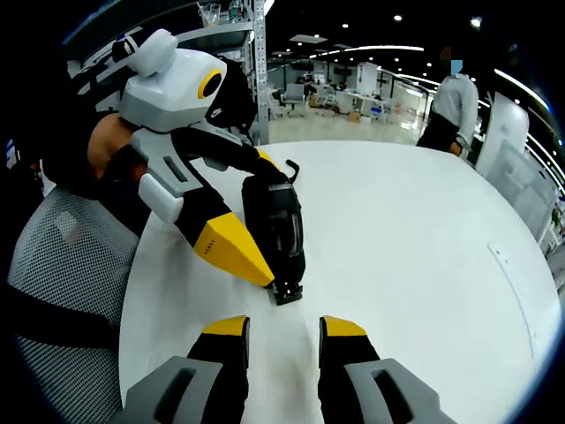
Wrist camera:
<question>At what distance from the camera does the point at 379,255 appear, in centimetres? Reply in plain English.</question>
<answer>Somewhere near 19.0cm.</answer>
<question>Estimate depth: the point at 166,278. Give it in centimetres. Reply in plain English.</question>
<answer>Depth: 17.4cm.</answer>
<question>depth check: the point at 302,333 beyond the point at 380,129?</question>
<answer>No</answer>
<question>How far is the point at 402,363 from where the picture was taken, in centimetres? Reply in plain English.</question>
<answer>The depth is 10.6cm.</answer>
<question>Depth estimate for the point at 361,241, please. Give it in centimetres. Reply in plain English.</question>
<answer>Close to 20.6cm.</answer>
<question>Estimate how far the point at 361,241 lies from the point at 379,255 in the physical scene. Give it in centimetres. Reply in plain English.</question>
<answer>My estimate is 2.7cm.</answer>
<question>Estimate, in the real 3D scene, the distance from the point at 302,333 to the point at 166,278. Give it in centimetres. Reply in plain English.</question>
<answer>Around 15.6cm.</answer>
